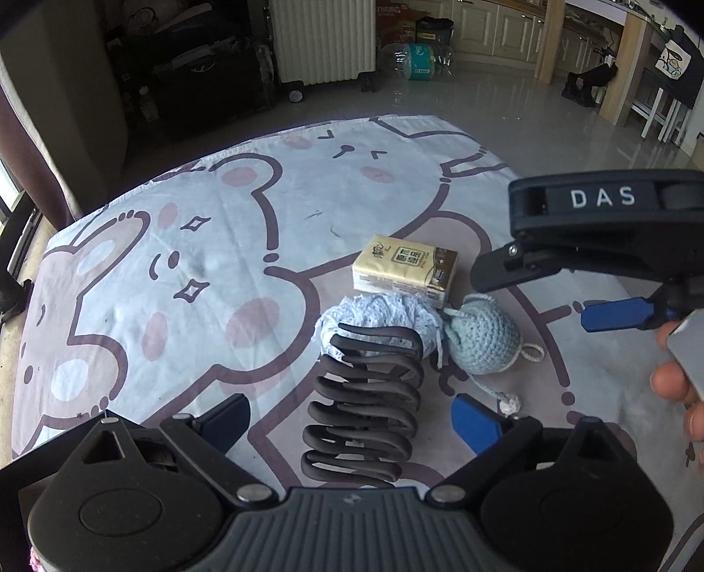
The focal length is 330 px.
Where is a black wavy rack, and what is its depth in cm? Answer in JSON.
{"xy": [368, 426], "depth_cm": 17.3}
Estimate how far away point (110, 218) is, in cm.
34.4
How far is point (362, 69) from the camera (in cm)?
89.3
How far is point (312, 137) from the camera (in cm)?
41.0
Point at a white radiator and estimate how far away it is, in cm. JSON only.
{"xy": [324, 40], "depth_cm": 76.9}
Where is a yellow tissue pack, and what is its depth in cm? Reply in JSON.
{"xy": [392, 265], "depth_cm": 24.2}
